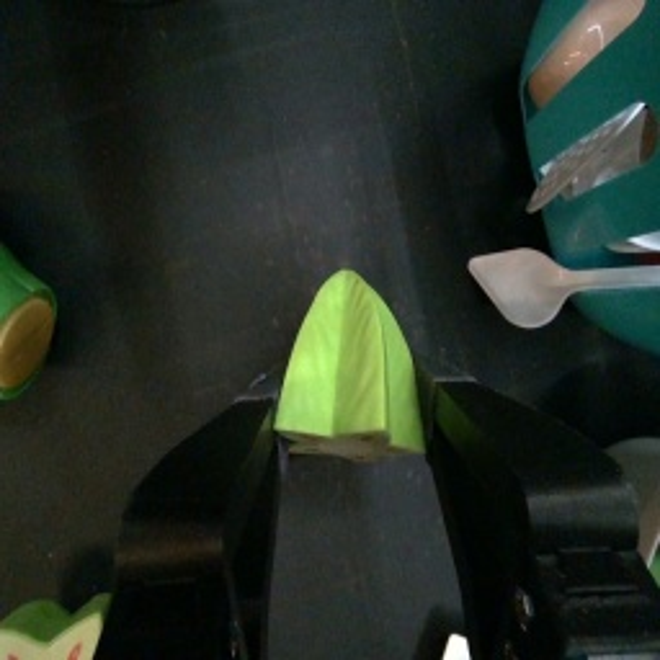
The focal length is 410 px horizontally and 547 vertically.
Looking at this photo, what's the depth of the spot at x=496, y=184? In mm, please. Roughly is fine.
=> 221 millimetres.
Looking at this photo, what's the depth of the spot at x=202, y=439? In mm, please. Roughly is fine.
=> 92 millimetres.
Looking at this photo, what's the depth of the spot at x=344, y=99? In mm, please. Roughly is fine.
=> 210 millimetres.
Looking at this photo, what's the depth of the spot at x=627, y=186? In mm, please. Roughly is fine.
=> 161 millimetres.
